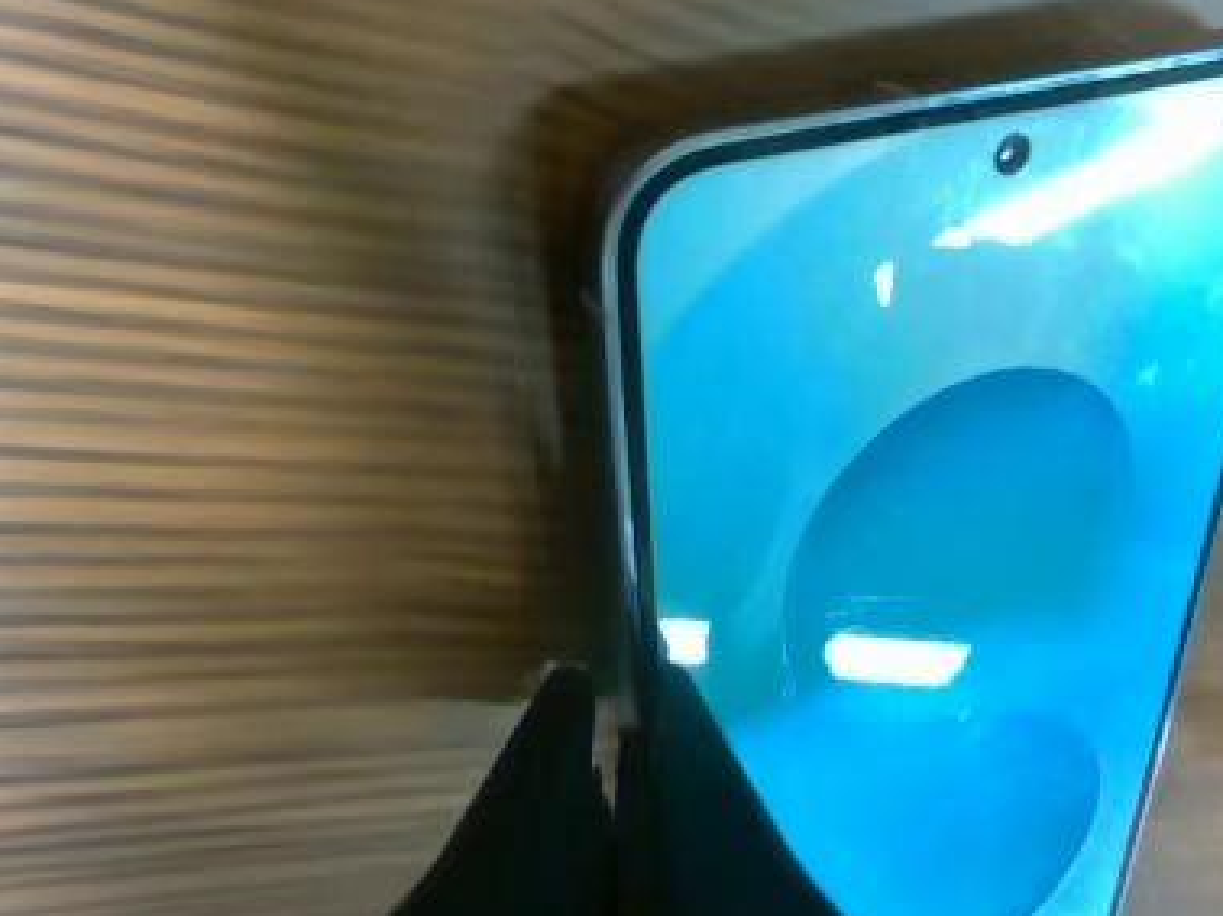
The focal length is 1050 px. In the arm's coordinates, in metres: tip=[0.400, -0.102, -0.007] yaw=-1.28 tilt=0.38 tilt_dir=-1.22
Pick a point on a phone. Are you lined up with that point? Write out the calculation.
Phone: pixel (936, 286)
Going straight down, the gripper lands at: (586, 671)
Offset right in the image ≈ 0.028 m
Offset up in the image ≈ 0.040 m
Image right, in the arm's axes = (cos(yaw), sin(yaw)) = (cos(-1.28), sin(-1.28)) = (0.287, -0.958)
Image up, in the arm's axes = (-sin(yaw), cos(yaw)) = (0.958, 0.287)
Move = offset right * image right + offset up * image up = 0.028 * (0.287, -0.958) + 0.040 * (0.958, 0.287) = (0.046, -0.015) m
Target = tip + move = (0.400, -0.102) + (0.046, -0.015) = (0.446, -0.117) m
Length of the move = sqrt(0.046^2 + (-0.015)^2) = 0.048 m
Lined up (within 0.02 m)? 0.048 >= 0.02, so no
